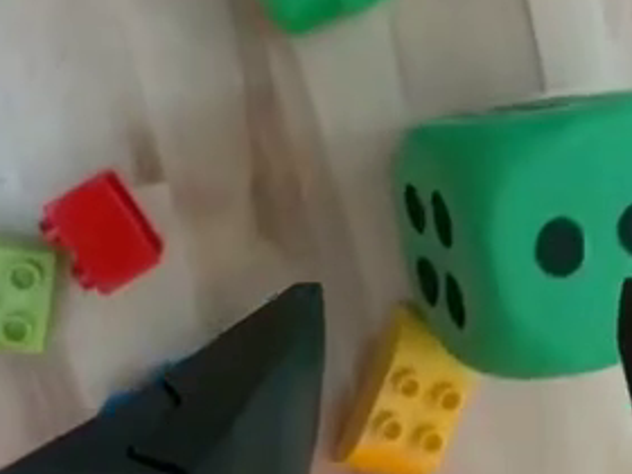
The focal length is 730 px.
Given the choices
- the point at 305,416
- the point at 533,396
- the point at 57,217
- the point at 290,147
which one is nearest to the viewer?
the point at 305,416

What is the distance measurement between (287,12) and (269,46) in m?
0.024

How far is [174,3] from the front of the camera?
0.250 metres

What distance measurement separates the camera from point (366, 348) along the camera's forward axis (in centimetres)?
27.7

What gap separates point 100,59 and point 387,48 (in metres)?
0.097

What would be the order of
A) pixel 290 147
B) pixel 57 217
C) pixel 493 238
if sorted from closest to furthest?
pixel 493 238 → pixel 57 217 → pixel 290 147

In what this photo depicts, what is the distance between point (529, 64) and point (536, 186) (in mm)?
96

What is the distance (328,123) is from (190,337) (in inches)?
3.51

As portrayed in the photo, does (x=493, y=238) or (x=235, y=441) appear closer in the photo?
(x=235, y=441)

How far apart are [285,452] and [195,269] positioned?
0.594 ft

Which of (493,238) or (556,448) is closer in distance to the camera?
(493,238)

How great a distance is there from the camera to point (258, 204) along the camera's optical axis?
0.264 m

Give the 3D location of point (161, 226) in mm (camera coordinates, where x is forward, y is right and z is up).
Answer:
(260, -51, 4)

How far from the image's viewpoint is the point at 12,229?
0.252m

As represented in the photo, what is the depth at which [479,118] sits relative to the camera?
0.717 ft

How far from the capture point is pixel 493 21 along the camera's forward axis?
268 mm

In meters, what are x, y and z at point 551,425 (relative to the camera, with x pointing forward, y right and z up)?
(0.294, 0.097, -0.077)

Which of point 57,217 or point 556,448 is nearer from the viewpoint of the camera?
point 57,217

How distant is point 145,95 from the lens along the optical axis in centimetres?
25.3

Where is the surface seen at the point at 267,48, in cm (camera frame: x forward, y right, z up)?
(25.7, -1.6, 6.6)

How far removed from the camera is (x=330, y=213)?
0.879ft

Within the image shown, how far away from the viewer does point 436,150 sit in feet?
0.725

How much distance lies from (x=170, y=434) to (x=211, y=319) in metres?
0.202
